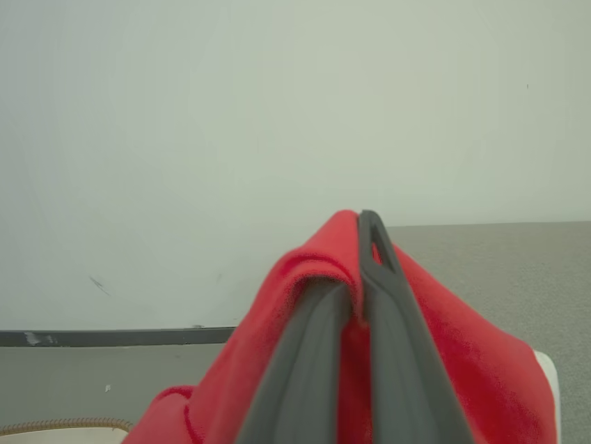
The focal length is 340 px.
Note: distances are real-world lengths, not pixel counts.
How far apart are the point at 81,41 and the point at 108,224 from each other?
325 millimetres

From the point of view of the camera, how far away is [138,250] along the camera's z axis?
73.6 cm

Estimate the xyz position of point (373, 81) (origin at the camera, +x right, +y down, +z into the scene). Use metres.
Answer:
(0.125, -0.222, 0.528)

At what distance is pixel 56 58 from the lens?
564 mm

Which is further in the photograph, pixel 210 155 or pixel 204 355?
pixel 204 355

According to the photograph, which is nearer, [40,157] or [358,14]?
[358,14]

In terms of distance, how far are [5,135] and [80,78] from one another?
0.621ft

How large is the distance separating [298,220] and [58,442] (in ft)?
1.62

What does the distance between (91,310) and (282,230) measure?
486 millimetres

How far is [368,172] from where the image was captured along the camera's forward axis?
0.60 meters

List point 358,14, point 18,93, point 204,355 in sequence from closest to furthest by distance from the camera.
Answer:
point 358,14, point 18,93, point 204,355

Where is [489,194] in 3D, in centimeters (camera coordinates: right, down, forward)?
(36.1, -5.1, 59.7)

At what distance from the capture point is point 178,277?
0.76 meters

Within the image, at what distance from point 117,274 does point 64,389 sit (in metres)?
0.24

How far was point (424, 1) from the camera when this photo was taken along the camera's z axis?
46.3 cm

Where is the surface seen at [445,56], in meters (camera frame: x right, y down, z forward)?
(0.231, -0.255, 0.496)

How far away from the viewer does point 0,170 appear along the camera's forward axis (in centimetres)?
67.4

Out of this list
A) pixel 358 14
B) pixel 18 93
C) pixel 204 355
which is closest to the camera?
pixel 358 14

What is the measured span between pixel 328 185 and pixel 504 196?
329mm

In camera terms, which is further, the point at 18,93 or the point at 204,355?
the point at 204,355

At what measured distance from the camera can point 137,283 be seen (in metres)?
0.78

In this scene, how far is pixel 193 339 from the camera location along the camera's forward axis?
2.682 feet

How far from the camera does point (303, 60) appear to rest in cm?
52.5
